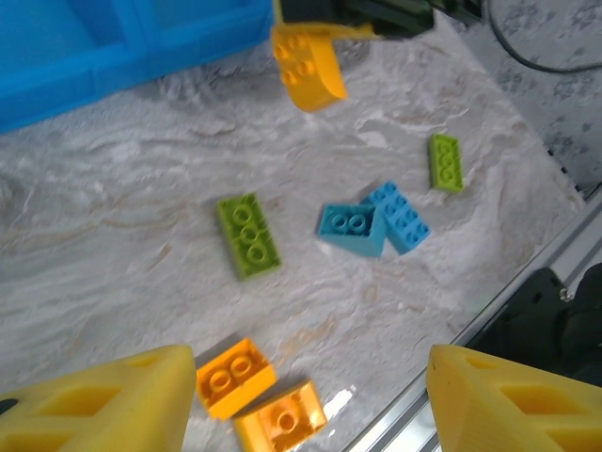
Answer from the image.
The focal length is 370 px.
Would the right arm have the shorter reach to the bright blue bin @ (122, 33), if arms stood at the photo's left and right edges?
no

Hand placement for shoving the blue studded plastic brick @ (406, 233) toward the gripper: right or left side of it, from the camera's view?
right

